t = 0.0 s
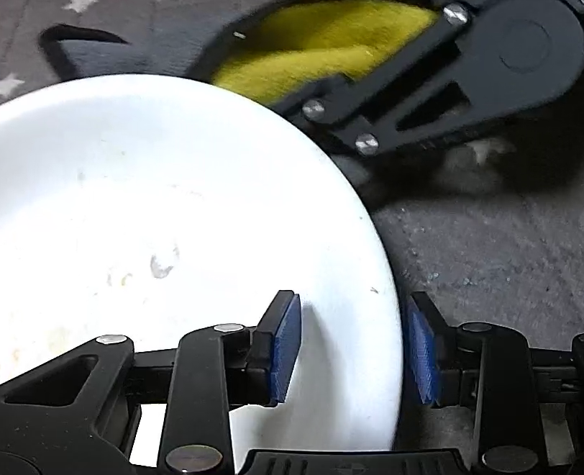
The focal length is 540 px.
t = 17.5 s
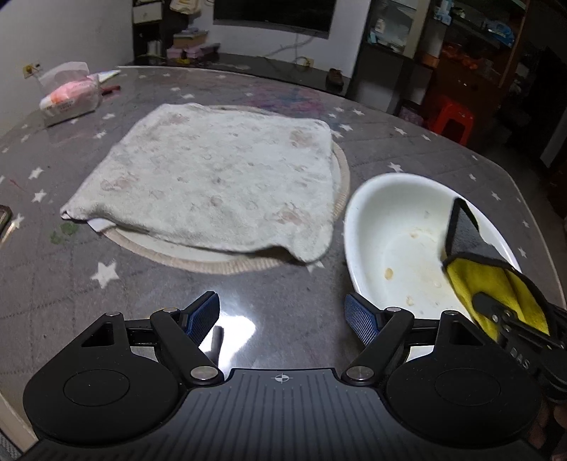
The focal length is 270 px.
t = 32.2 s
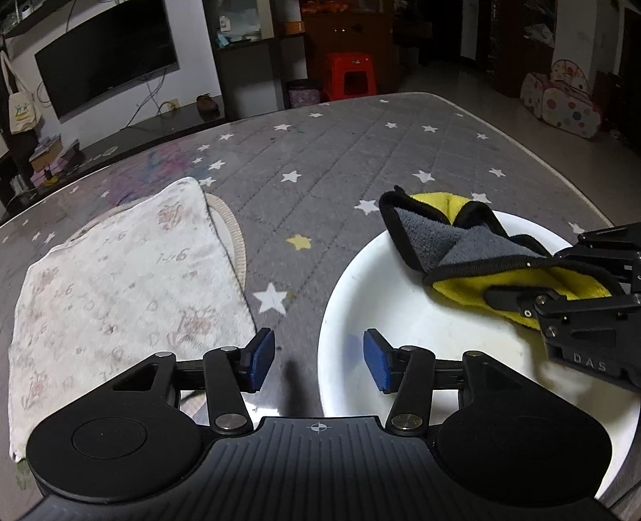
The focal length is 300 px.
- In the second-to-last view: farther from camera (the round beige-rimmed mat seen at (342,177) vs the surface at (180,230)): round beige-rimmed mat seen at (342,177)
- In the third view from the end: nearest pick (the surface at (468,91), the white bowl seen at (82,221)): surface at (468,91)
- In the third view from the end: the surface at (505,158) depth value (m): 0.223
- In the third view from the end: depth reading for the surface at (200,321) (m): 0.182
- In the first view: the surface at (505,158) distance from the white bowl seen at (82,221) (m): 0.182
